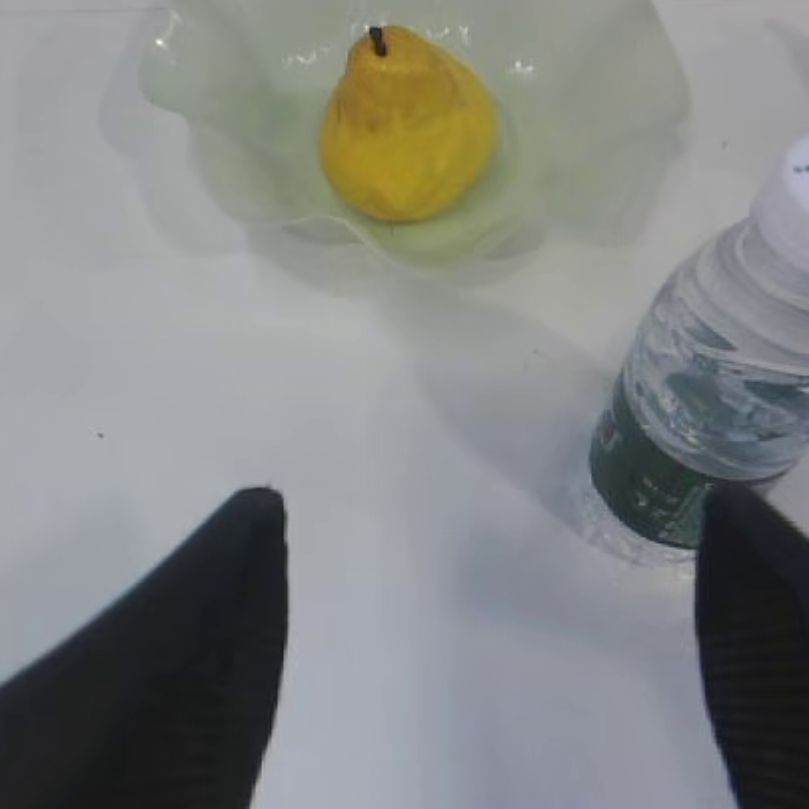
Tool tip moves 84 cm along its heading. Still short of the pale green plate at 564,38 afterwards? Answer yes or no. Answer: No.
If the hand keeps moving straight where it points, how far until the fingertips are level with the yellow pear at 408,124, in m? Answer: That'd be 0.269 m.
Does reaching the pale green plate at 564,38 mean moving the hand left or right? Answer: My answer: right.
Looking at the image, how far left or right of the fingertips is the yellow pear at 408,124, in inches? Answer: Should be 1.1 in left.
